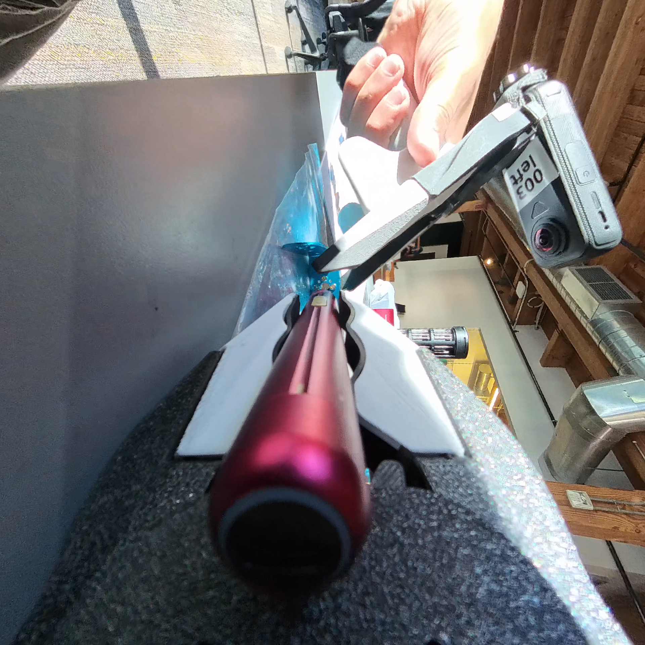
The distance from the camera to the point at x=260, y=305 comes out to 13.8 centimetres.
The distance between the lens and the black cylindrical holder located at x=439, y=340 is 45.7 centimetres.
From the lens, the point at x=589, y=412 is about 240.3 centimetres away.
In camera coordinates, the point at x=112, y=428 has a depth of 6.8 centimetres.
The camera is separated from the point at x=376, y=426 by 6.9 centimetres.
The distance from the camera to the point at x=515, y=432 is 388.2 centimetres.
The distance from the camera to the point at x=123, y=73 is 86.8 centimetres.
